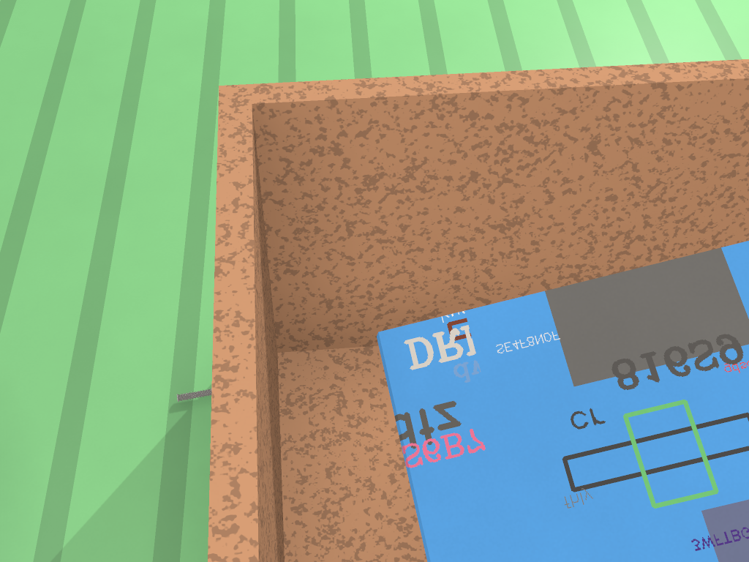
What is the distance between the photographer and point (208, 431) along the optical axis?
36.6cm

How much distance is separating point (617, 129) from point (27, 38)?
0.350 m

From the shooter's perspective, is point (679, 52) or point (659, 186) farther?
point (679, 52)

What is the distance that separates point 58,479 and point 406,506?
0.398ft

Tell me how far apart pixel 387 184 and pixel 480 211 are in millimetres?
35

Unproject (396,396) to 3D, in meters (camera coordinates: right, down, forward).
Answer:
(0.006, 0.030, 0.259)

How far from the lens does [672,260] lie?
263mm

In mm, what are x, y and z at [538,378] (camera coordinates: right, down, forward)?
(42, 25, 256)

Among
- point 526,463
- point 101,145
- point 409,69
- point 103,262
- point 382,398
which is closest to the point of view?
point 526,463

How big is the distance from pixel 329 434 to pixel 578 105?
14.3 cm

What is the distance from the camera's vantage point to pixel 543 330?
26.0 cm

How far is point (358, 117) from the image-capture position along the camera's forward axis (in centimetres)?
31.0

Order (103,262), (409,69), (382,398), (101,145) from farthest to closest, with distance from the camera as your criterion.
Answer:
(409,69) > (101,145) > (103,262) > (382,398)

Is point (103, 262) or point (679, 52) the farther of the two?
point (679, 52)

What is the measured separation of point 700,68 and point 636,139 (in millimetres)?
29

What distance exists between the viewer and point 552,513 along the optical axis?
24.3 centimetres

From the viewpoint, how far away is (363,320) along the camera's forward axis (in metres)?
0.378

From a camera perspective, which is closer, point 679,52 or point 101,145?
point 101,145

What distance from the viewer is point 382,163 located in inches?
12.75

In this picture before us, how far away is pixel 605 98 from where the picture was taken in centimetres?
31.3

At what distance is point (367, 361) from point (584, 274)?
0.087m

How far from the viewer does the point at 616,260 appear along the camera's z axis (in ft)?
1.205

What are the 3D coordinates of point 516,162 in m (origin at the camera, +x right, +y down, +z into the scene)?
(0.046, -0.038, 0.329)
